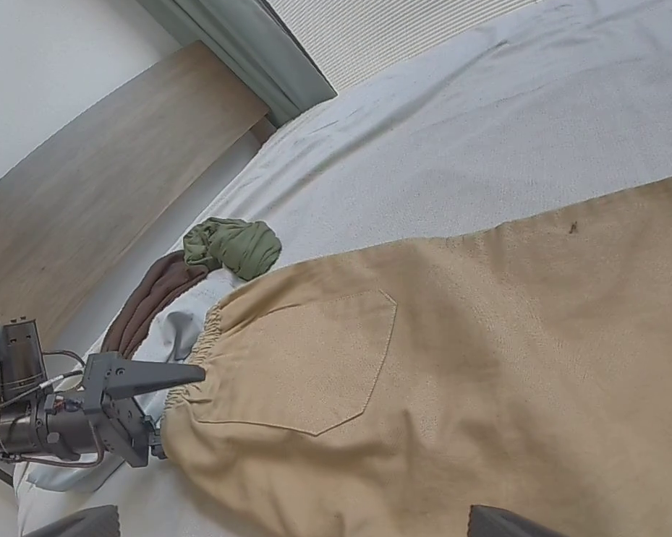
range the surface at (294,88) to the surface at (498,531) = 1.433m
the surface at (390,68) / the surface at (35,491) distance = 1.352m
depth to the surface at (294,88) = 1.304m
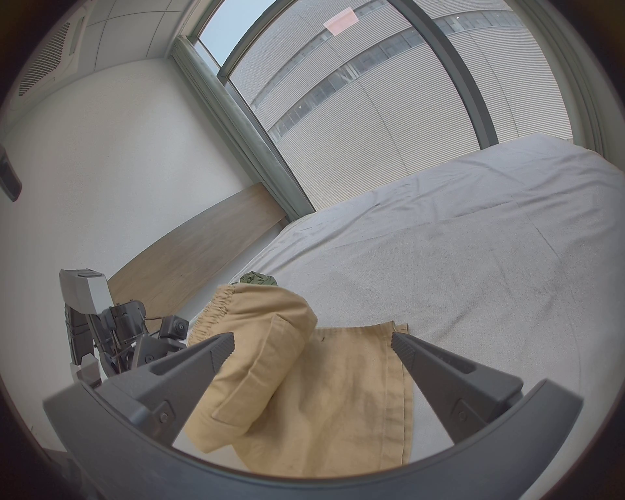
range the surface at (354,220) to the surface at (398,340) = 0.650m
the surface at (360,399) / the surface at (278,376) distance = 0.106m
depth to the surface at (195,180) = 1.054m
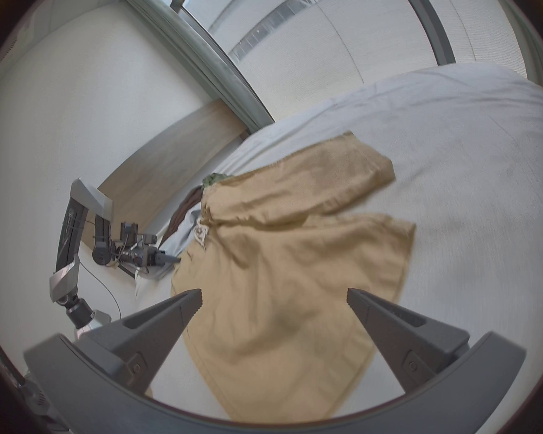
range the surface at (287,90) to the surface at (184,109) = 0.849m
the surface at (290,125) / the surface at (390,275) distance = 0.851m
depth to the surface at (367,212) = 0.168m
